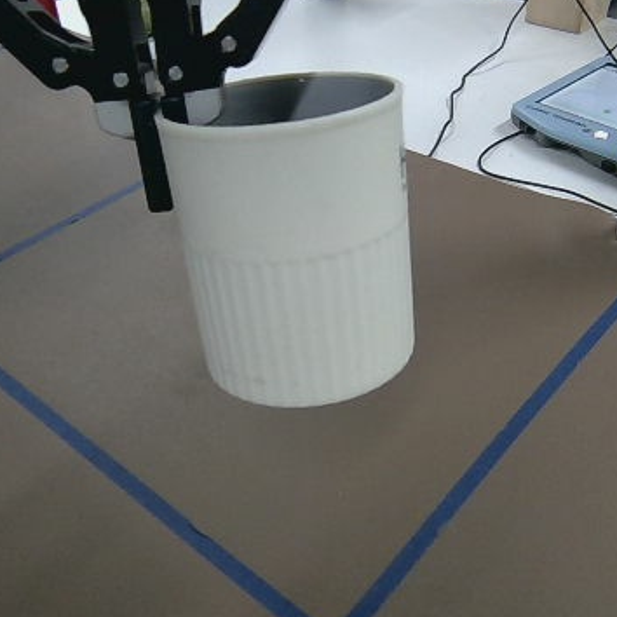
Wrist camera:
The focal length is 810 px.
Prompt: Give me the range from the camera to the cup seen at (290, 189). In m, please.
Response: Roughly 0.282m.

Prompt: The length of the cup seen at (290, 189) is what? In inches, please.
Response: Estimated 5.3in.

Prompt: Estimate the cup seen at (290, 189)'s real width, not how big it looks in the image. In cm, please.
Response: Probably around 8.8cm.

